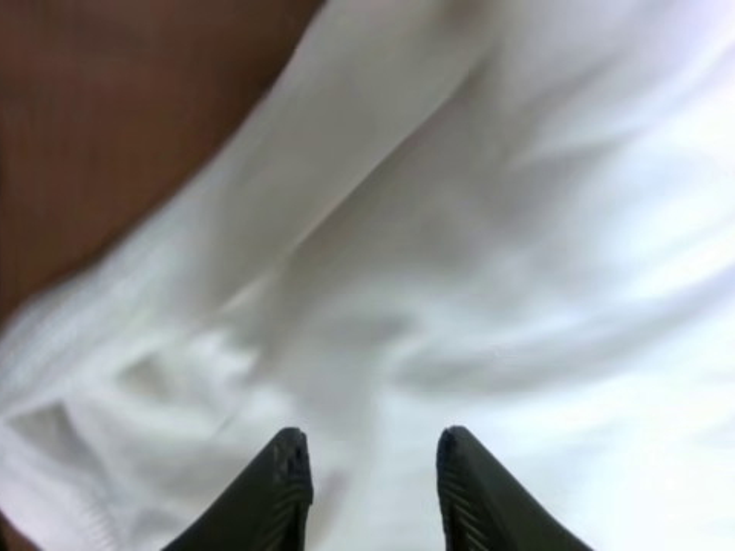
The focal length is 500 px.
**Question:** In this wrist-cam shot, is the white fabric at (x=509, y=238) on the left or the right side of the fingers?
**Answer:** right

**Question:** How far past the fingertips, in the pointing direction, is the white fabric (cm)?
**Answer:** 6.4 cm

**Question:** For the hand to aim right at the white fabric, up or down according to its camera?
**Answer:** up

